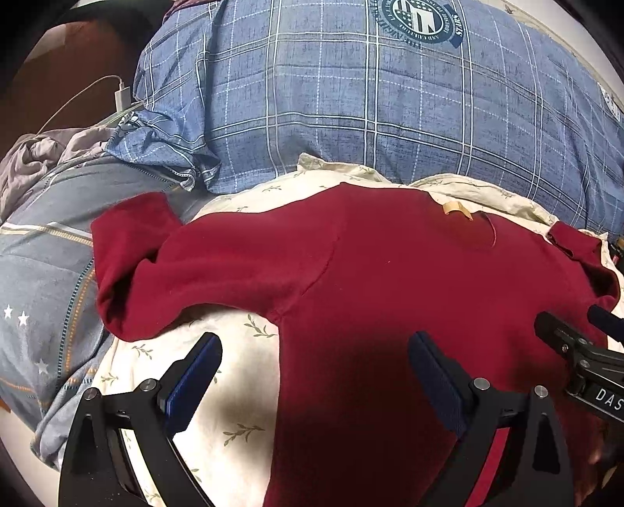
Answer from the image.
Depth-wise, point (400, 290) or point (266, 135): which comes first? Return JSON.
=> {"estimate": "point (400, 290)"}
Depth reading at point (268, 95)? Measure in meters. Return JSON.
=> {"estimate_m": 0.333}
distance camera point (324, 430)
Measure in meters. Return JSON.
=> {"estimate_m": 0.137}
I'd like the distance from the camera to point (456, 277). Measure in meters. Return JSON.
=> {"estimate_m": 0.205}
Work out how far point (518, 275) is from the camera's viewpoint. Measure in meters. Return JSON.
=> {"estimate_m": 0.199}
